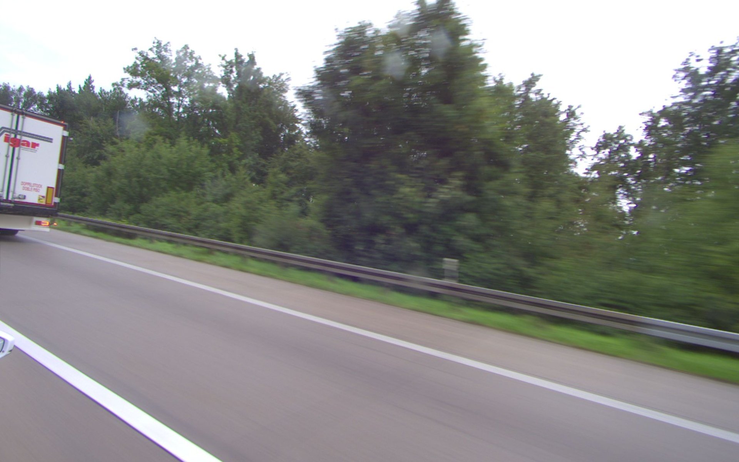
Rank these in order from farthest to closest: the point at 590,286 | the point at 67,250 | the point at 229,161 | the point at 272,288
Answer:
the point at 229,161
the point at 67,250
the point at 590,286
the point at 272,288

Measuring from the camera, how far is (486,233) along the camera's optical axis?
44.0ft

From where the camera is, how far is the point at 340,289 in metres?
10.5

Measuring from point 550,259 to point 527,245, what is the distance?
7.65ft

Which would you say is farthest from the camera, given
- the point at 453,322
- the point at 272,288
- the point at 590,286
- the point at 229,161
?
the point at 229,161

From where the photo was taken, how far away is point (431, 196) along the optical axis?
14.4 metres

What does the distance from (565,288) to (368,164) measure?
27.2ft

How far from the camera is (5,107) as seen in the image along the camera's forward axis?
35.4 ft

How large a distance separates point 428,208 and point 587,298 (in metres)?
5.55

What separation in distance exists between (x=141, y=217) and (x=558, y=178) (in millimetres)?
29533

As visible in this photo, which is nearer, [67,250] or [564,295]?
[564,295]

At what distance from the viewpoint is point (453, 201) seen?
499 inches

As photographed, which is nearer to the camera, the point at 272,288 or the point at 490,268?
the point at 272,288

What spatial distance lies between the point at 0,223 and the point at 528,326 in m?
14.6

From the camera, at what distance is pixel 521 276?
13788 mm

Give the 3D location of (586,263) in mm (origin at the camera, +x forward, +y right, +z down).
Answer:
(10517, 5961, 594)

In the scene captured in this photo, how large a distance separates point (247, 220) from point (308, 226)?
325 centimetres

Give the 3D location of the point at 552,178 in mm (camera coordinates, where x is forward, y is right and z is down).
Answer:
(31114, 14866, -4988)

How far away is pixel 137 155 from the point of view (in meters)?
28.0

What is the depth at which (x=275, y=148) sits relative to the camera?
5409cm

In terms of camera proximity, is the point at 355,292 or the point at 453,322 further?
the point at 355,292

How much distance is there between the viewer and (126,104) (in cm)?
1277

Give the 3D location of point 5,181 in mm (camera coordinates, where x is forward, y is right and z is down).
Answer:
(10985, -10561, -1673)
